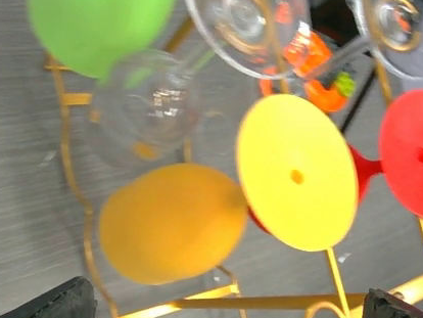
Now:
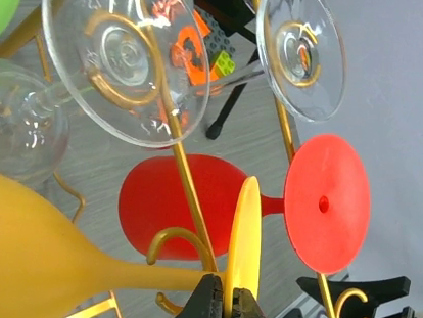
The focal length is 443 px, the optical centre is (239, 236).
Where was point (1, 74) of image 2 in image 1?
[155, 57]
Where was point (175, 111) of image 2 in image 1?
[280, 56]
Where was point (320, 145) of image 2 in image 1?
[416, 98]
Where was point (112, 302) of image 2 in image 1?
[234, 288]
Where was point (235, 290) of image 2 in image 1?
moved
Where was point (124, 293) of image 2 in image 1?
[244, 286]
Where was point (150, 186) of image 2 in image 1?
hidden
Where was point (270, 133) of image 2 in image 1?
hidden
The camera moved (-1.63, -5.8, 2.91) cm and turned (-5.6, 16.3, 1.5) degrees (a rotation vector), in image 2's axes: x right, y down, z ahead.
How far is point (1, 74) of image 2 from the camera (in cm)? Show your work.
Same point in image 1: (155, 57)
Lens distortion: small
Corrected for the turn = (155, 57) rotated by (5.6, -16.3, -1.5) degrees = (-2, -14)
Disparity in y = -14 - 74 = -88 px
Pixels from centre = -14 - 236 = -250 px
Depth = (focal length × move down - pixels from centre × move ahead) / disparity = (443 × (-5.8) - (-250) × 2.91) / (-88) = (-2569.4 - (-727.5)) / (-88) = -1841.9 / (-88) = 20.9 cm
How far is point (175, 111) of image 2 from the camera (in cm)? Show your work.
Same point in image 1: (280, 56)
Lens distortion: small
Corrected for the turn = (280, 56) rotated by (5.6, -16.3, -1.5) degrees = (146, 0)
Disparity in y = 0 - 111 = -111 px
Pixels from centre = 0 - 236 = -236 px
Depth = (focal length × move down - pixels from centre × move ahead) / disparity = (443 × (-5.8) - (-236) × 2.91) / (-111) = (-2569.4 - (-686.76)) / (-111) = -1882.64 / (-111) = 17.0 cm
